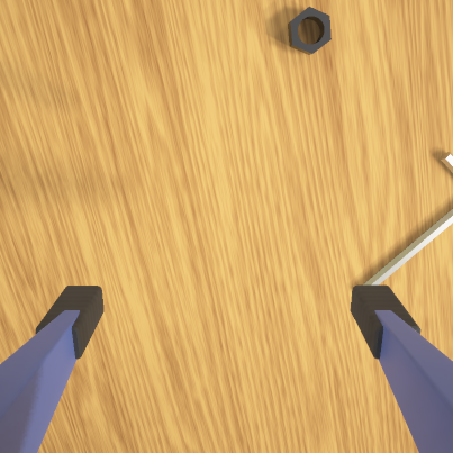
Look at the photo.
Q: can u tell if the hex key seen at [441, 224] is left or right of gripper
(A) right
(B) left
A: A
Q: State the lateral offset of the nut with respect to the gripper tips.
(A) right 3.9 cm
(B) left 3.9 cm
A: A
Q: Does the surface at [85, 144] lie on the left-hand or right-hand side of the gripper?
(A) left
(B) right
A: A
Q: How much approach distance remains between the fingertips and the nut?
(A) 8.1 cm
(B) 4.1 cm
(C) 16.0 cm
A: A
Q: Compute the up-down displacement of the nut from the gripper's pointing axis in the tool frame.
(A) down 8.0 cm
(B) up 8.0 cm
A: B
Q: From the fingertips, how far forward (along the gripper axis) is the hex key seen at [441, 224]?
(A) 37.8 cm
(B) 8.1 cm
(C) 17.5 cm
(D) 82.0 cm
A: B
